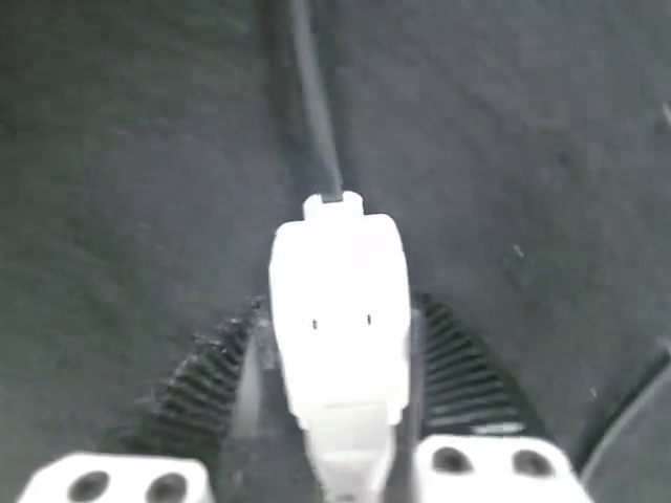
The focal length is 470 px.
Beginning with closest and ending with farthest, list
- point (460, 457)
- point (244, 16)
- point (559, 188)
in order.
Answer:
point (460, 457)
point (244, 16)
point (559, 188)

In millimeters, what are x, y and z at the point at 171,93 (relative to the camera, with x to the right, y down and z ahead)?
(-34, -33, 103)

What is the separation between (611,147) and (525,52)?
3.3cm

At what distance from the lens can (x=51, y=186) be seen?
0.11 metres

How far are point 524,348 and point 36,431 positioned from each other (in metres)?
0.14

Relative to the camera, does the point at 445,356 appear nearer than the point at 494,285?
Yes

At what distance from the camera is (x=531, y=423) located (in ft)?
0.29

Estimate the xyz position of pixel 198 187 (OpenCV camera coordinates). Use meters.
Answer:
(-0.031, -0.013, 0.112)

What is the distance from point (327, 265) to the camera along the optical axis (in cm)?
9.9

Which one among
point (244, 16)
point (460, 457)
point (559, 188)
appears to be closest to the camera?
point (460, 457)

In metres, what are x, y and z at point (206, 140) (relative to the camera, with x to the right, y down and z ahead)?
(-0.028, -0.023, 0.108)

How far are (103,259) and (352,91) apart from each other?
2.85 inches

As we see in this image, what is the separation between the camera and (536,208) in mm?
120

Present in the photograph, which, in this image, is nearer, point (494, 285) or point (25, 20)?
point (25, 20)

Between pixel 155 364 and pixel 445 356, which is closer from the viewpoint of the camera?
pixel 445 356

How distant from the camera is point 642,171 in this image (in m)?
0.12

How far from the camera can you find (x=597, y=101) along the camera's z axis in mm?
110

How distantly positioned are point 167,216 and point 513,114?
0.277ft

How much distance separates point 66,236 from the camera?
0.11 metres

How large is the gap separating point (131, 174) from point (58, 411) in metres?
0.07

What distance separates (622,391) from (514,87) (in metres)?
0.10

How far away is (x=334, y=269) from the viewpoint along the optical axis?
0.10 meters

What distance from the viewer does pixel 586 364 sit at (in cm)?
14.2
